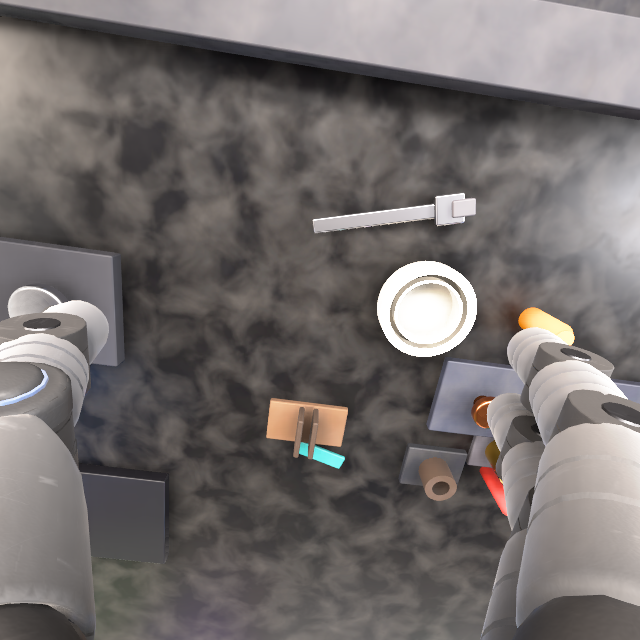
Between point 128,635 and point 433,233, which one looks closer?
point 433,233

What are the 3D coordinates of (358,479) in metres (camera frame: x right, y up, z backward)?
(0.048, -0.201, -0.469)

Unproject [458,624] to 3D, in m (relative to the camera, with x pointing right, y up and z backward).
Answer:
(0.208, -0.457, -0.559)

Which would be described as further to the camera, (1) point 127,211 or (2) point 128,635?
(2) point 128,635

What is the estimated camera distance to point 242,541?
504 millimetres

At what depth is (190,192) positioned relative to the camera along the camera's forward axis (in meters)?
0.355

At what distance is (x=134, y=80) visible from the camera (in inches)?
12.77

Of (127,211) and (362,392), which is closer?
(127,211)

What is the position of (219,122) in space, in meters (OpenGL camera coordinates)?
(-0.090, 0.178, -0.335)

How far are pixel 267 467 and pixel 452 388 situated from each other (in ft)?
0.797

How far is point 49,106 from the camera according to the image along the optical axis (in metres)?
0.331

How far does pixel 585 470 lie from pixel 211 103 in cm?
37.2

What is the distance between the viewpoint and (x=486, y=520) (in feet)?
1.609

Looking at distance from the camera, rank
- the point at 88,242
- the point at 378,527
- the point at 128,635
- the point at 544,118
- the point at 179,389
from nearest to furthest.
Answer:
1. the point at 544,118
2. the point at 88,242
3. the point at 179,389
4. the point at 378,527
5. the point at 128,635

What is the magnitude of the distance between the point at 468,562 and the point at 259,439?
13.59 inches

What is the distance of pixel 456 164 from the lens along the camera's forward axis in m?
0.346

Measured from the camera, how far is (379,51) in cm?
29.1

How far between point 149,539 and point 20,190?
43.2cm

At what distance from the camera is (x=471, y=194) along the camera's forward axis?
35.5 cm

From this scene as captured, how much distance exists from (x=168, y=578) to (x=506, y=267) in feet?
1.976

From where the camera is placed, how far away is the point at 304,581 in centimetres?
53.0

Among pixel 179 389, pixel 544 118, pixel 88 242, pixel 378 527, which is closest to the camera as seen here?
pixel 544 118

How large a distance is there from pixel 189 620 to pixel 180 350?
0.444m
